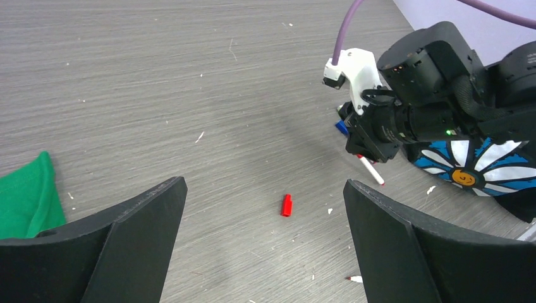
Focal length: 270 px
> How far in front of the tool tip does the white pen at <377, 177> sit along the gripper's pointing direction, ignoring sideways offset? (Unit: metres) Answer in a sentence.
Measured along the approach axis, the fingertips are short of the white pen at <377, 177> by 0.200 metres.
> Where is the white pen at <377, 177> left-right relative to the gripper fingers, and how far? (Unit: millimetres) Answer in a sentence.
I need to move sideways to line up with the white pen at <377, 177>, and the move is 199 millimetres right.
